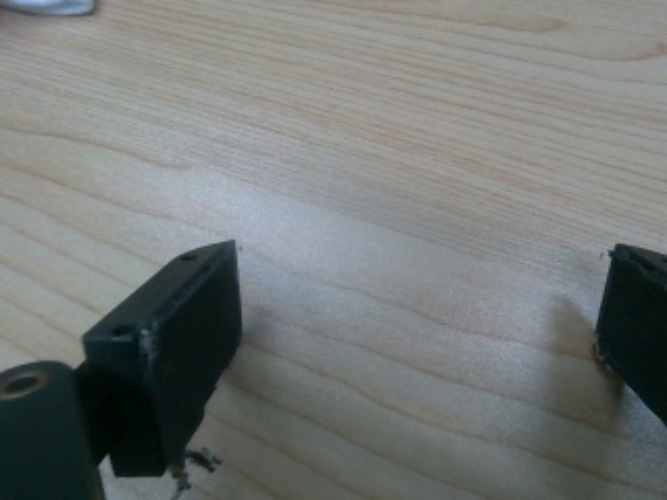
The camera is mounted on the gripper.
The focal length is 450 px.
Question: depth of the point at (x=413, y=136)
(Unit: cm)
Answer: about 12.8 cm

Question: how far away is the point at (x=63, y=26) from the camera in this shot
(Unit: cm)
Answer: about 16.2 cm

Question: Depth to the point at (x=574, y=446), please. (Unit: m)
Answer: about 0.087 m

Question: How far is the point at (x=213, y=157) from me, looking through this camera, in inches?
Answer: about 5.1 in

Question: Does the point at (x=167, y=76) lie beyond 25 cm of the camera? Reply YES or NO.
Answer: NO

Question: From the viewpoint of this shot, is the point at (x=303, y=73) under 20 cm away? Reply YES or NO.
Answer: YES

